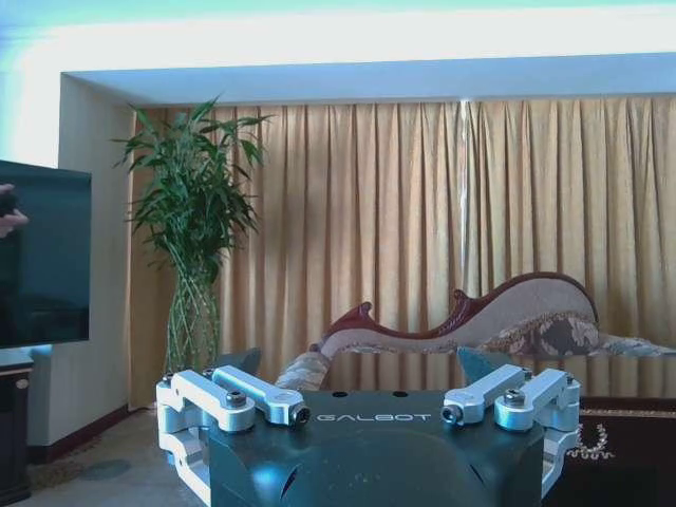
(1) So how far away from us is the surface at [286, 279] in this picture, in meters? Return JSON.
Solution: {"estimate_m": 3.151}
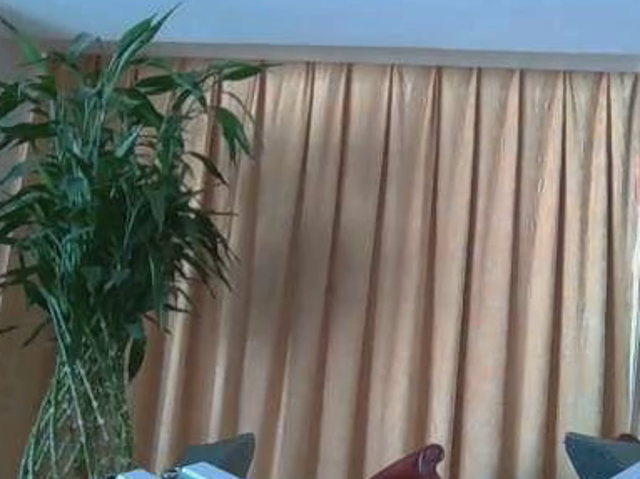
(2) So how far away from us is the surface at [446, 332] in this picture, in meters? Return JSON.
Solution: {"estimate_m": 2.470}
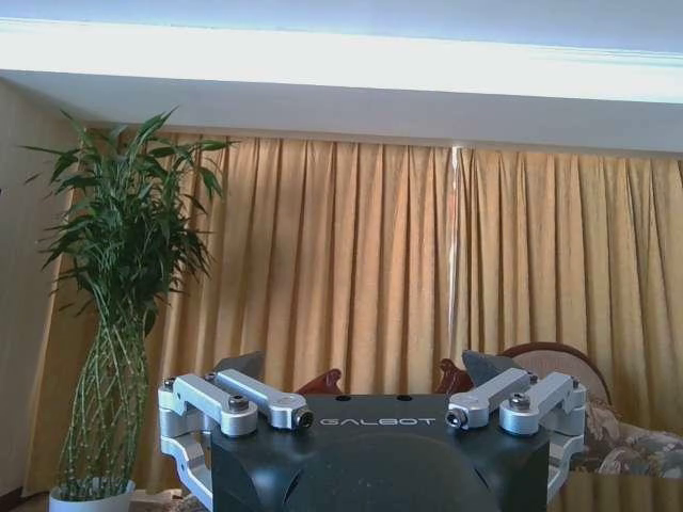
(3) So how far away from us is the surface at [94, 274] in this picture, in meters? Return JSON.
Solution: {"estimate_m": 1.937}
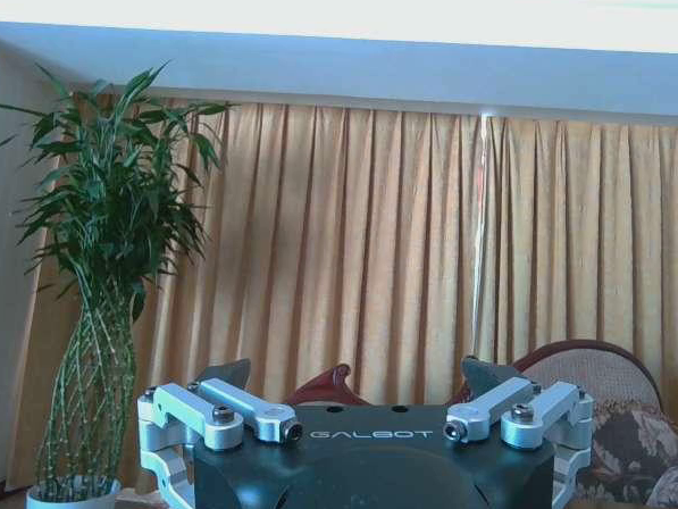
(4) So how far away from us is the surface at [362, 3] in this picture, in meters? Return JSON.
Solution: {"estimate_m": 1.907}
